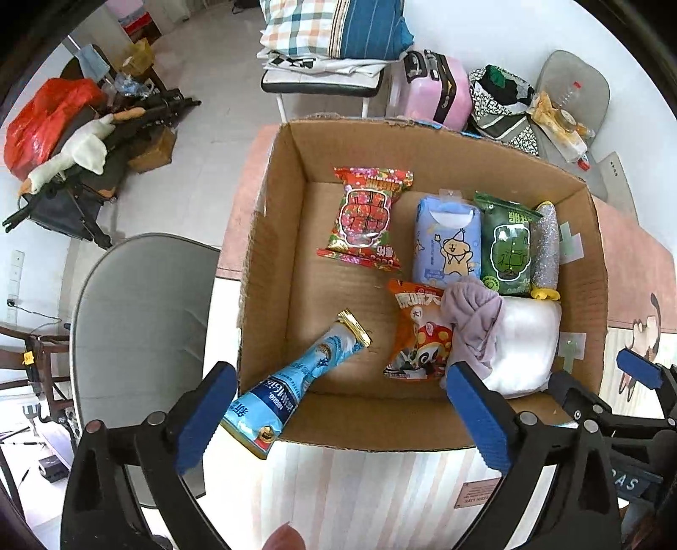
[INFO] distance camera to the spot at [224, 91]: 120.1 centimeters
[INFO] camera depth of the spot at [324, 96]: 114.2 centimeters
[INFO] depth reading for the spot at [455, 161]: 21.8 centimeters
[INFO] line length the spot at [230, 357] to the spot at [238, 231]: 14.9 centimeters
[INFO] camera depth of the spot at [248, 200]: 29.4 centimeters
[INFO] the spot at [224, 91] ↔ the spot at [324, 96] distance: 70.4 centimeters
